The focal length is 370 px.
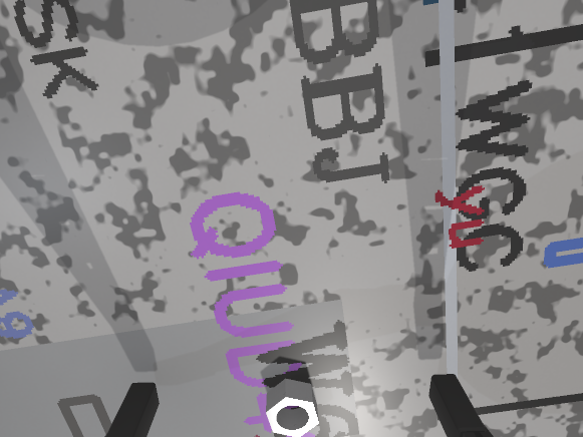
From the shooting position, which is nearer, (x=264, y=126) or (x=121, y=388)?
(x=264, y=126)

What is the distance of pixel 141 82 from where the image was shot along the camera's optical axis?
76mm

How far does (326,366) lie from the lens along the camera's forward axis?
103 mm

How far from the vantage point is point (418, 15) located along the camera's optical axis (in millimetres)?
73

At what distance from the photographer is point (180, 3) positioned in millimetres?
72

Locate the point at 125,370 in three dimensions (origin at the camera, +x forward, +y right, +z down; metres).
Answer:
(0.101, -0.045, 0.042)

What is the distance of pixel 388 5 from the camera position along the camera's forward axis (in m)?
0.073

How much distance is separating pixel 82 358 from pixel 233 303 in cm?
4.4

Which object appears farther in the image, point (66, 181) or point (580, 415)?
point (580, 415)

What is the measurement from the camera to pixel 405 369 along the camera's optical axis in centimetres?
10.4

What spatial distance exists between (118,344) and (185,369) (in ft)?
0.062

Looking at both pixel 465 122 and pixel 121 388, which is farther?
pixel 121 388

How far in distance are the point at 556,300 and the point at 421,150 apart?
56 millimetres

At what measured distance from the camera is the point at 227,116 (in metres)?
0.079

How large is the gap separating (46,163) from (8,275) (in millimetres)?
31

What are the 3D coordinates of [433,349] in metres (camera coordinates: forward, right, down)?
(0.101, 0.039, 0.036)

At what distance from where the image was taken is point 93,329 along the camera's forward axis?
9.6cm
